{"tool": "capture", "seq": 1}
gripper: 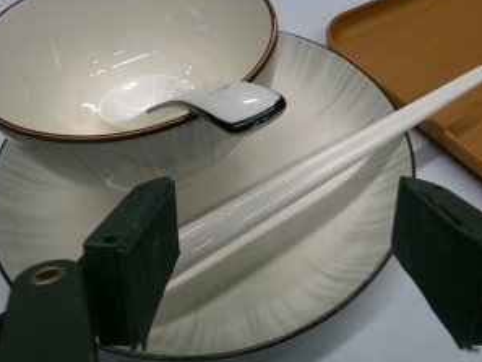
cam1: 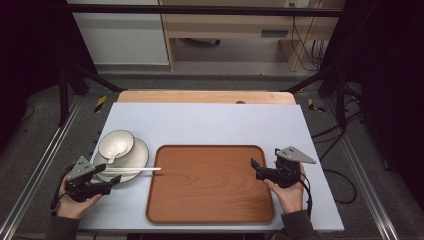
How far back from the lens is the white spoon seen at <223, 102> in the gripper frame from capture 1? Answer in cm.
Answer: 8.6
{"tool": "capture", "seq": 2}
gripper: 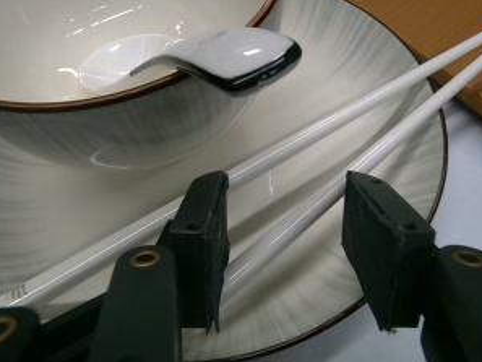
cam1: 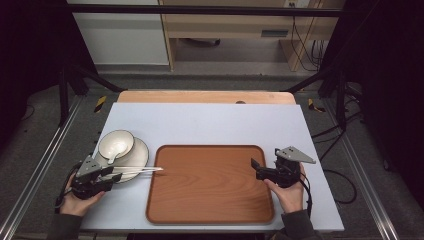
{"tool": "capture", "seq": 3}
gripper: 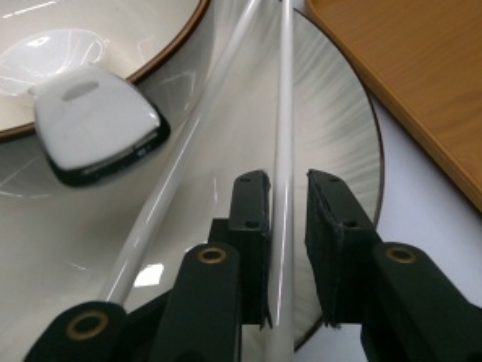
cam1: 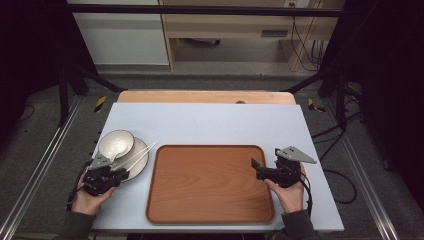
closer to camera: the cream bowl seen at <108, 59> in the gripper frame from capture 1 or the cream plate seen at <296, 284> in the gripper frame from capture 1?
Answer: cream plate
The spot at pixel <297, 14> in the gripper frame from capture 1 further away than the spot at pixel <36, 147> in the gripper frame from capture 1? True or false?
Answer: True.
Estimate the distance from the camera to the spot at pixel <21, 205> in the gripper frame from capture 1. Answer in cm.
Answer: 15.0
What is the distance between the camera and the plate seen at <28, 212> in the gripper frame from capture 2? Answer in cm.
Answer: 13.6
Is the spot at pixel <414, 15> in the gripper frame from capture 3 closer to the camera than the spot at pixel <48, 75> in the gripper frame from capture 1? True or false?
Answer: False.
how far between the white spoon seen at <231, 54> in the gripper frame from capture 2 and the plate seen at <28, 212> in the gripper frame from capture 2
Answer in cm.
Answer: 11.3
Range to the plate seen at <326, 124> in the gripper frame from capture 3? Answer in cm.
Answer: 14.1
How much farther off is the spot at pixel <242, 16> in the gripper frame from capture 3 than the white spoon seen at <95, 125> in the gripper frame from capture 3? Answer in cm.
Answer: 10.7
